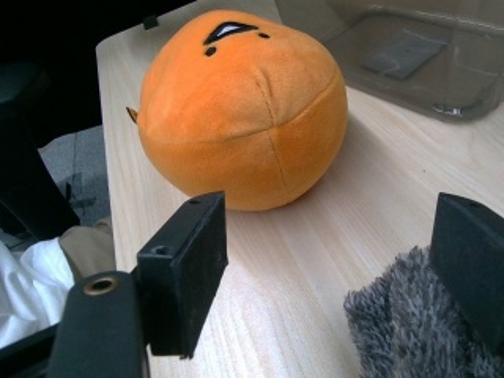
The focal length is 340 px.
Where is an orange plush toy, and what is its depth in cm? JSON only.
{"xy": [241, 106], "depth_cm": 15.0}
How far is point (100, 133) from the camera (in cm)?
165.8
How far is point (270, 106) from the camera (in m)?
0.152
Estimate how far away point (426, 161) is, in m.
0.226
